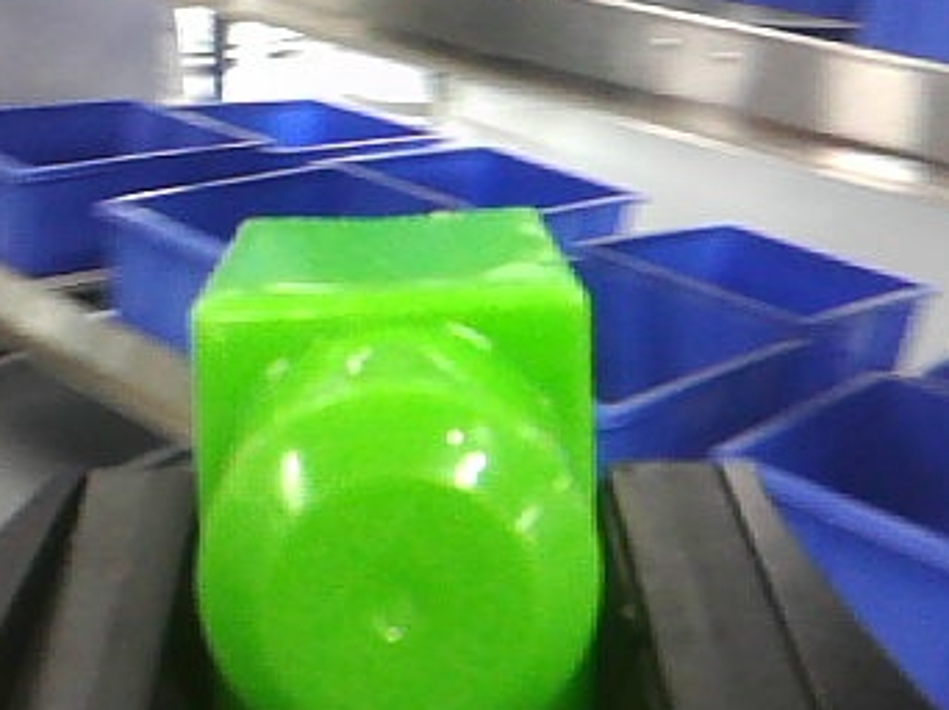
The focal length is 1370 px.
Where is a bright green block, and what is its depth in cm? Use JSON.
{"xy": [398, 503], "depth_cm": 9.1}
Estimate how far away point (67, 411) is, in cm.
222.1
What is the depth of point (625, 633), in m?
0.096
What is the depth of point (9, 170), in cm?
183.8
